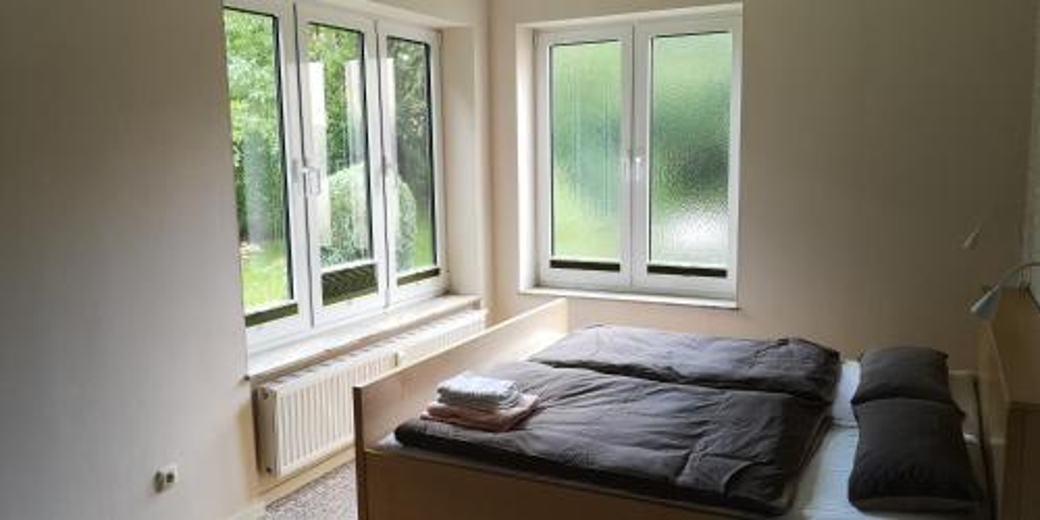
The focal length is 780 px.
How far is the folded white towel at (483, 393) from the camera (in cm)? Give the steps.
Endpoints: (437, 386), (520, 397)
True span ≈ 26.7 cm
Span in the image = sqrt((520 - 437)^2 + (397 - 386)^2) = 84 px
Distance = focal length * true span / span in the image = 780 * 26.7 / 84 = 247.9 cm
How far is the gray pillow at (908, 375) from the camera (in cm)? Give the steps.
Endpoints: (850, 401), (953, 399)
True span ≈ 33.5 cm
Span in the image = sqrt((953 - 850)^2 + (401 - 399)^2) = 103 px
Distance = focal length * true span / span in the image = 780 * 33.5 / 103 = 253.7 cm
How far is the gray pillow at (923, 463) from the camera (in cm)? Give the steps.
Endpoints: (847, 485), (981, 485)
True span ≈ 33.3 cm
Span in the image = 981 - 847 = 134 px
Distance = focal length * true span / span in the image = 780 * 33.3 / 134 = 193.8 cm
